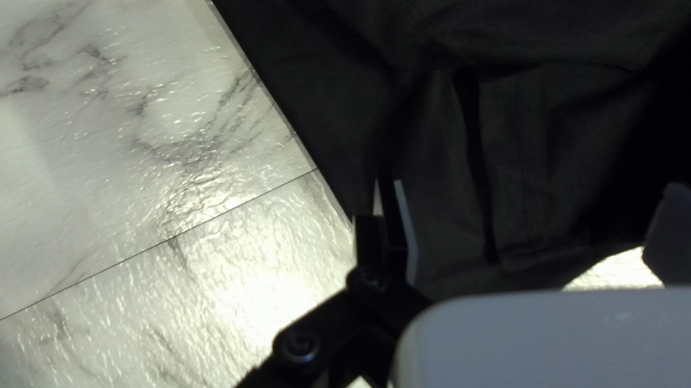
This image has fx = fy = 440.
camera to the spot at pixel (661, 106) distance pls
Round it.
23 centimeters

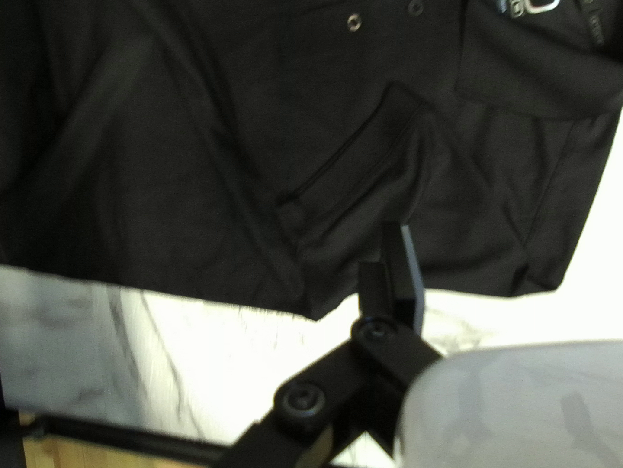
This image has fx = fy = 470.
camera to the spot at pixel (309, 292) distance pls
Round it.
43 centimeters

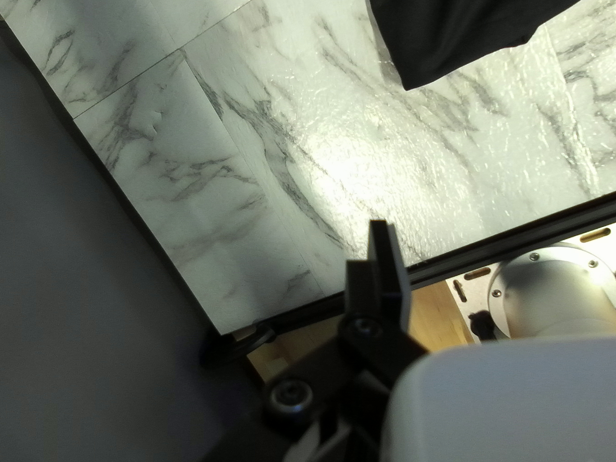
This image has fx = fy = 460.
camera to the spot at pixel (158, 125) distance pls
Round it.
51 centimeters

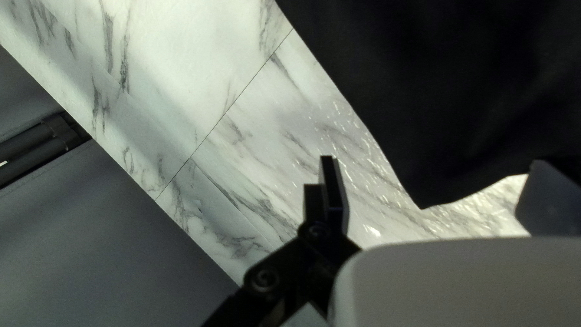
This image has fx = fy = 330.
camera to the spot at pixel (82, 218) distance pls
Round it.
43 centimeters

